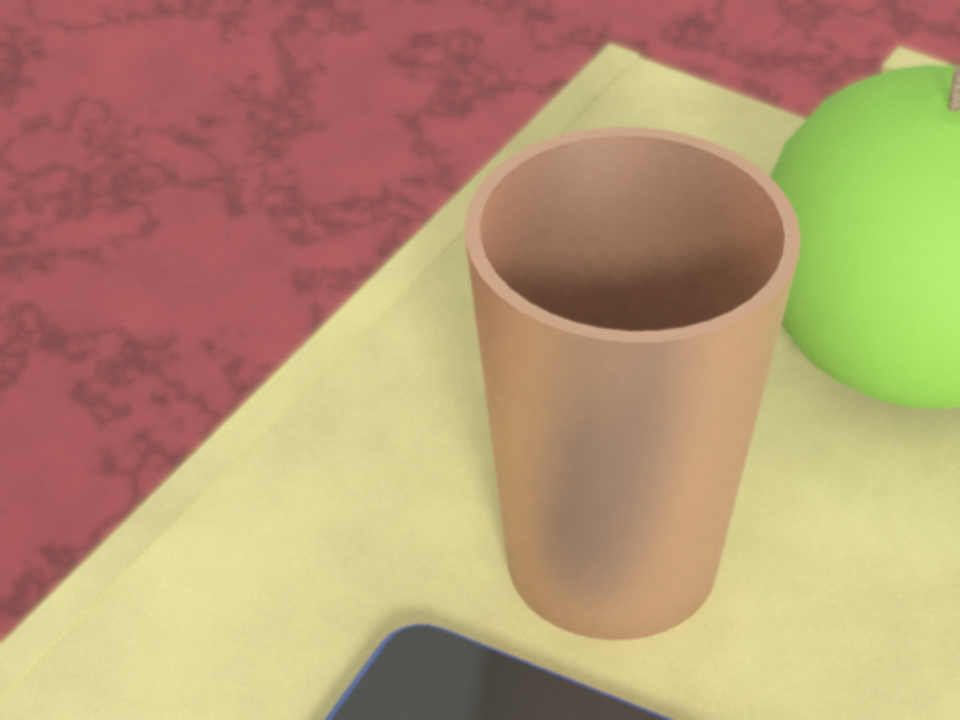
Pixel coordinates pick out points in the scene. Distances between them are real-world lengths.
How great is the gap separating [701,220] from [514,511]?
7.1 centimetres

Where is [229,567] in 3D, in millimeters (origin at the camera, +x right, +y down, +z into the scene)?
(-55, 45, 584)

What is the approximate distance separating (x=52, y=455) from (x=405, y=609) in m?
1.641

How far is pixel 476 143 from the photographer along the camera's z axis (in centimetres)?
248.8

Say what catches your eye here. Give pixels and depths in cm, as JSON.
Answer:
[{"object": "cup", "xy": [618, 406], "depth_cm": 51.2}]

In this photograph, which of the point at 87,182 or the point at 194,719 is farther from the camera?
the point at 87,182

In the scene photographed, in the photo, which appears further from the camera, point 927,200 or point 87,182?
point 87,182

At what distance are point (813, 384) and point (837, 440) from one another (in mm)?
19

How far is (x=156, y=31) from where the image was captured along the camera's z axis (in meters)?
2.614

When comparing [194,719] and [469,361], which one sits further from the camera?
[469,361]

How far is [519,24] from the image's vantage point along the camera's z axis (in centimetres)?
262.7

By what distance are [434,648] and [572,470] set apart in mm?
54

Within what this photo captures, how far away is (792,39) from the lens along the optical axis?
261.2 cm

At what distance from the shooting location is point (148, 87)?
2.547 m

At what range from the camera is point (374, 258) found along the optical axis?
2.366m

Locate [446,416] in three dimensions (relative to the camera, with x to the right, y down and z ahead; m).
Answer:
(-0.008, 0.013, 0.620)

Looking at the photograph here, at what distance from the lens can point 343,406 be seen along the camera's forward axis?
24.48 inches

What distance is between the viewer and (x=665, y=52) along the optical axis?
2.595 m
